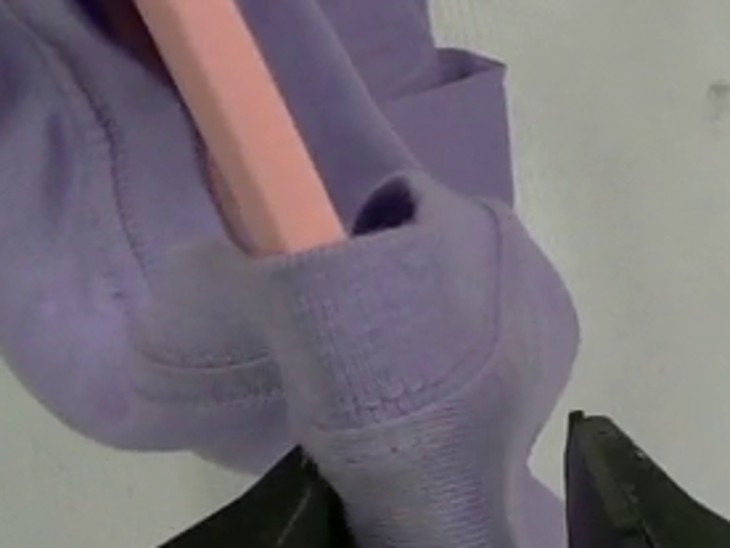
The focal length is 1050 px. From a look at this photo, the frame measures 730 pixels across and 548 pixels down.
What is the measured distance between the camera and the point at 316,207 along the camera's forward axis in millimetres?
117

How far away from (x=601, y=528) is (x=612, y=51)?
0.398 m

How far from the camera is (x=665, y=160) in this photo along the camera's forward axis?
1.539ft

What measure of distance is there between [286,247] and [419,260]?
1.5 cm

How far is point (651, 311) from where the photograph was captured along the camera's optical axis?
0.453 meters

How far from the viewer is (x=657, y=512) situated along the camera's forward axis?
0.101m

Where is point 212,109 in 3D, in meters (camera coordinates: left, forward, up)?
(0.016, 0.117, 0.018)

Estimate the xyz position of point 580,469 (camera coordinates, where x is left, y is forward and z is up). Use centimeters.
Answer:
(-2.7, 12.9, -2.5)

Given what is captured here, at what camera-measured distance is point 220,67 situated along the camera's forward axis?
0.383ft

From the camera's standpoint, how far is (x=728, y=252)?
465 mm

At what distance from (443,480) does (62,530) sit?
313 mm

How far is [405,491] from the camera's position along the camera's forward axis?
11.7 centimetres

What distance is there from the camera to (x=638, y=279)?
0.455 metres

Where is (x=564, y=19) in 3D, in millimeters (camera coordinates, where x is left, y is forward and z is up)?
(-92, 475, 117)

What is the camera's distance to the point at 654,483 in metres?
0.110
